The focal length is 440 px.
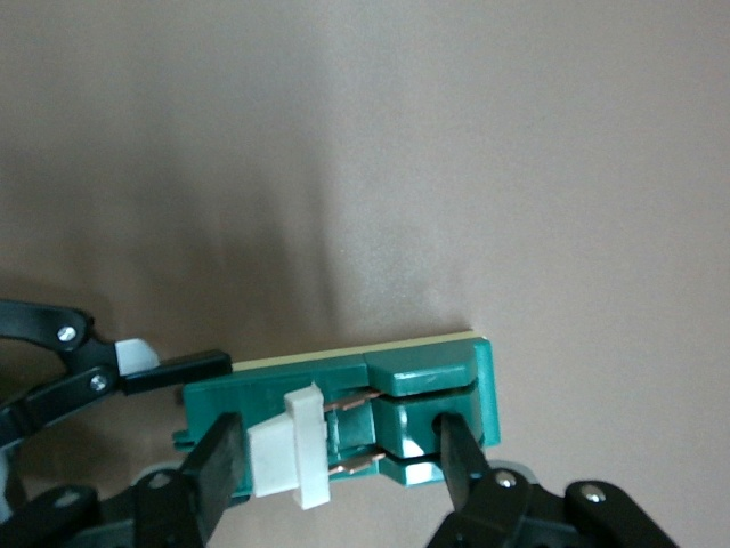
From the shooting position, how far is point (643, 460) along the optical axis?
213 mm

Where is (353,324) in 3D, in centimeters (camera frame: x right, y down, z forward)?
(-0.7, 2.1, 19.1)

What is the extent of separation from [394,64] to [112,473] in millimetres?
208

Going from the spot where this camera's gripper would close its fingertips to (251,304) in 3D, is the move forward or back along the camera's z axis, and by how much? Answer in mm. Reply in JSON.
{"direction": "forward", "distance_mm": 21}

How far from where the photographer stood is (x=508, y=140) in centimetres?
19.6

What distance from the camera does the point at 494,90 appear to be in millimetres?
194

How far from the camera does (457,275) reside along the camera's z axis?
0.196 meters

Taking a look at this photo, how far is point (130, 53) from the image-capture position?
17.4cm

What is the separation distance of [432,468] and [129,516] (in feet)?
0.307

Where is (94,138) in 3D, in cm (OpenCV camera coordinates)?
(-10.9, -5.5, 17.4)

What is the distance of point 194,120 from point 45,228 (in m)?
0.073

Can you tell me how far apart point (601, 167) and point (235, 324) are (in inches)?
7.03

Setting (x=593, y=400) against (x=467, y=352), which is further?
(x=593, y=400)

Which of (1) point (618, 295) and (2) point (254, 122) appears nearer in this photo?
(2) point (254, 122)

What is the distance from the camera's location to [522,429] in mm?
204

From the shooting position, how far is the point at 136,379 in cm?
15.3

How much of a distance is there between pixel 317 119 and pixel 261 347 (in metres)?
0.099

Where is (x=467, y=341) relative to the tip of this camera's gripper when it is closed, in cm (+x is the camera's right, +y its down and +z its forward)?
(5.1, -3.3, 1.6)

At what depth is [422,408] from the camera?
15.1 cm

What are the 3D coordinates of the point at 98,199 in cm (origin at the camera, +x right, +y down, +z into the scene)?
(-10.8, -3.1, 17.5)

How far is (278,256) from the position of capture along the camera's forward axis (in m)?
0.186

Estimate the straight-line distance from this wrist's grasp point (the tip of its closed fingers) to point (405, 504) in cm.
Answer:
6.3

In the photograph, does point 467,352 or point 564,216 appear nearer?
point 467,352

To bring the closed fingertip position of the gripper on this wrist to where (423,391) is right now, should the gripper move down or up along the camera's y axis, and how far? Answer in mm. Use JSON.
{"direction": "up", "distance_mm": 21}

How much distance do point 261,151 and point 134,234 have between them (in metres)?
0.062
